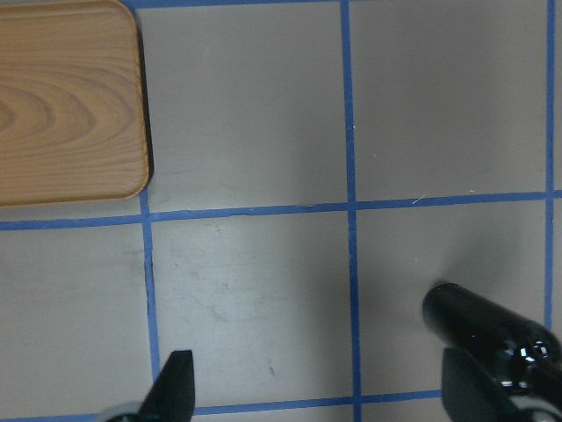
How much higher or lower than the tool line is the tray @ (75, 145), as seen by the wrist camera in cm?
up 10.1
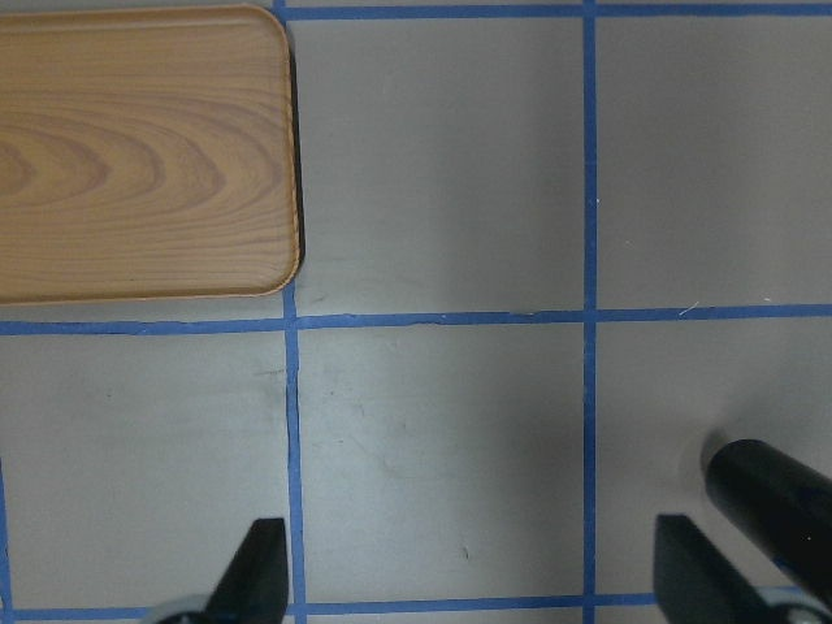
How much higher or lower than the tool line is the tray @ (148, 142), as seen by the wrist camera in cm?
up 15.8
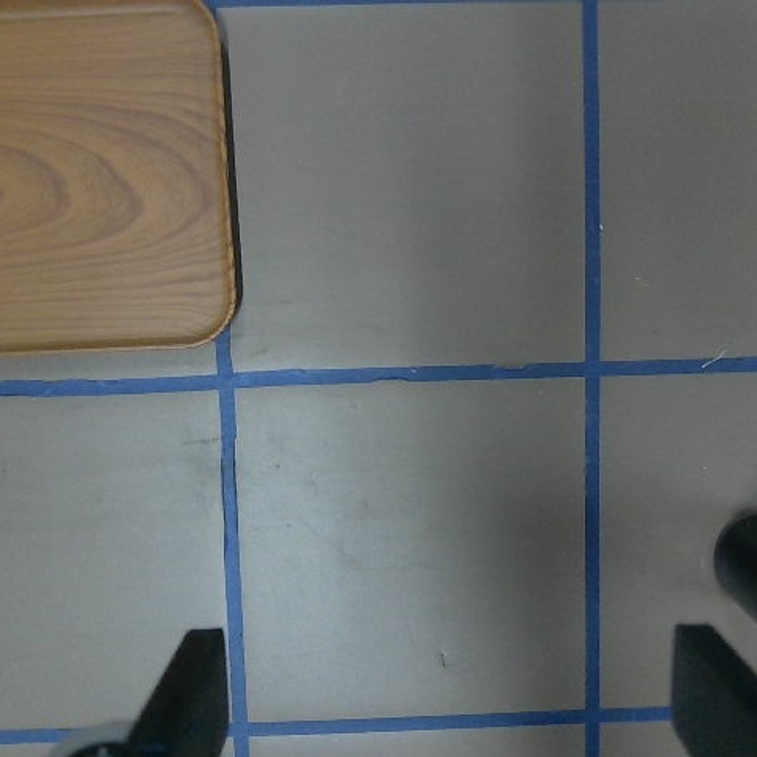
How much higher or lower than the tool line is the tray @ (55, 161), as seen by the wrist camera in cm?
up 16.4
